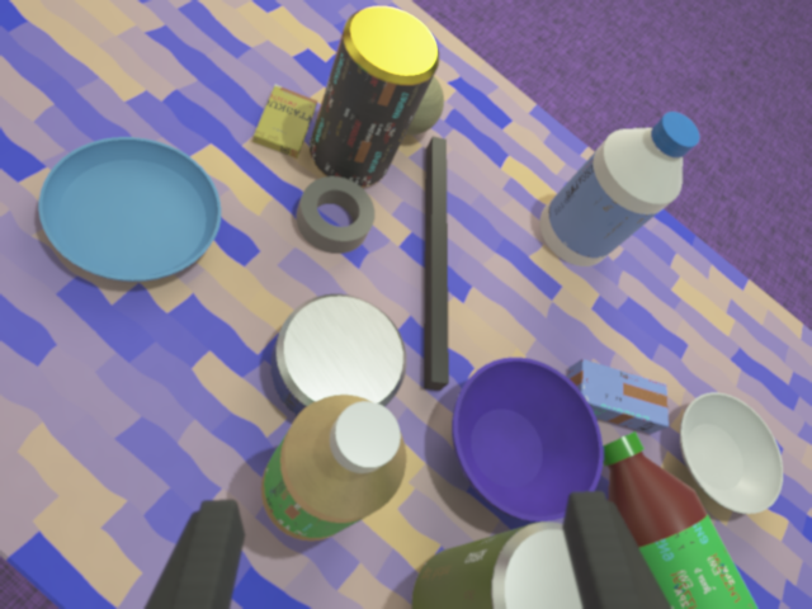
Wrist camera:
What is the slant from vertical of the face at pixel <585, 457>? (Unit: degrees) 27
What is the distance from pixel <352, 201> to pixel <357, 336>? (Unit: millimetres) 121
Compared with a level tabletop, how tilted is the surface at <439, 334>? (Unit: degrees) 0
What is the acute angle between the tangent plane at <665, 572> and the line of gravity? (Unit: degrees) 34
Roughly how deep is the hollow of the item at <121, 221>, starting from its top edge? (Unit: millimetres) 13
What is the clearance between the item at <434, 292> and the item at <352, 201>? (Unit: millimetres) 46
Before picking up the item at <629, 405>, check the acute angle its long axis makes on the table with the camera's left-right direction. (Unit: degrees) 10
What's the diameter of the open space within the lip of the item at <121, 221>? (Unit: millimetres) 106
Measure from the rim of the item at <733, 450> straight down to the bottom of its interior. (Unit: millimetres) 18
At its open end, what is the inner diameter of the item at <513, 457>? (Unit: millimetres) 102
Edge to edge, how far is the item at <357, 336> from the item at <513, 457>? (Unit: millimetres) 37
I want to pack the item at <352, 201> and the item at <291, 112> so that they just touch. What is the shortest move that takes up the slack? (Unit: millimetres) 32
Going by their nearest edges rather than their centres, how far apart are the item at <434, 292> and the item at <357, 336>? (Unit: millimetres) 23
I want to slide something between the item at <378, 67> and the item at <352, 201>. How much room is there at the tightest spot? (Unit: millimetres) 5
